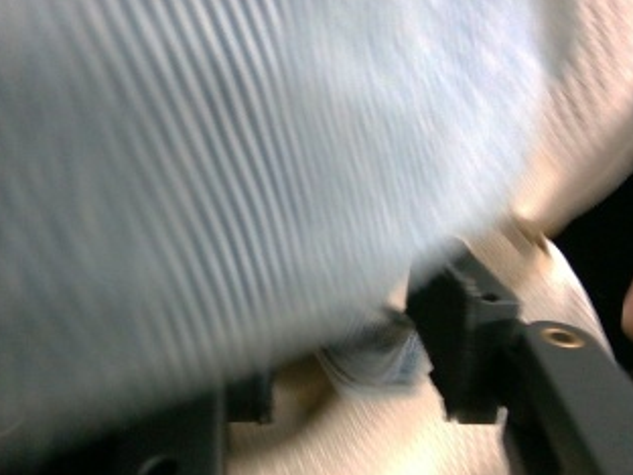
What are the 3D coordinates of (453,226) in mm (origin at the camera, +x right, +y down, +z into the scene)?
(28, -2, 91)

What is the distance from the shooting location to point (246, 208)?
6.1cm

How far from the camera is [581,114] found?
12.9 cm

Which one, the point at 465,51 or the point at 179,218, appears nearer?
the point at 179,218

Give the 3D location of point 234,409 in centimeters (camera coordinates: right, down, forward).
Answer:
(-1.3, 2.7, 6.9)

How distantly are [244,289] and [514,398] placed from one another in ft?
0.16

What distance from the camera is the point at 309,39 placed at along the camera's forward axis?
6.2 cm

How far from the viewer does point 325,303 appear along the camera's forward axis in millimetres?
75

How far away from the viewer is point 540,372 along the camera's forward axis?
6.6cm

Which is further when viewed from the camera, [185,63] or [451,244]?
[451,244]

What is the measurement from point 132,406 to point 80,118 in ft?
0.13

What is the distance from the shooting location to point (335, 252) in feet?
0.24

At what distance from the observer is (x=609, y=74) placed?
4.92 inches

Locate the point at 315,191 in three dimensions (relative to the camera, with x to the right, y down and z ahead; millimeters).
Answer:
(0, -7, 67)

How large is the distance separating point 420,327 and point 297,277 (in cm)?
3.8

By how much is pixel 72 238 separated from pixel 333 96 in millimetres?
41

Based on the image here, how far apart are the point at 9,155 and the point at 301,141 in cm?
3.6

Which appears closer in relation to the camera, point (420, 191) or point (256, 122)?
point (256, 122)

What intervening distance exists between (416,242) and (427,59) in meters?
0.03

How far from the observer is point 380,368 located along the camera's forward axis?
0.11 m

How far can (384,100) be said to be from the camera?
73 millimetres
